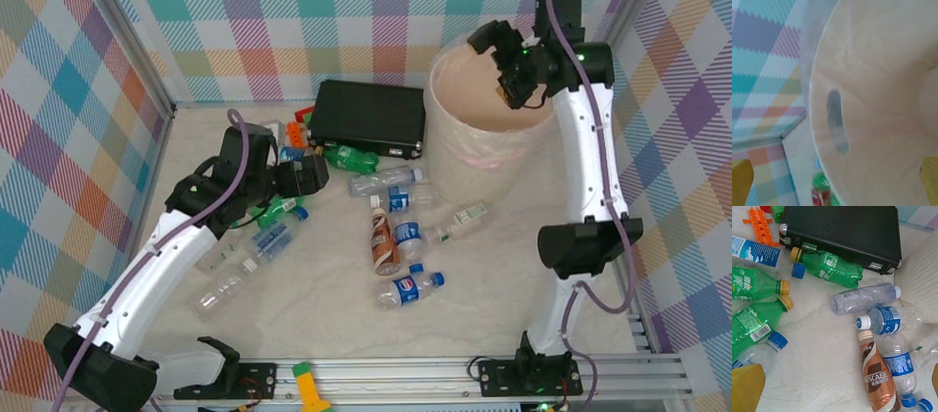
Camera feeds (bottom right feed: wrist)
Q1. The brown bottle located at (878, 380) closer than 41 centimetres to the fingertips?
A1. yes

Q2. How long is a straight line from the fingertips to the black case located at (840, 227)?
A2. My estimate: 14.5 inches.

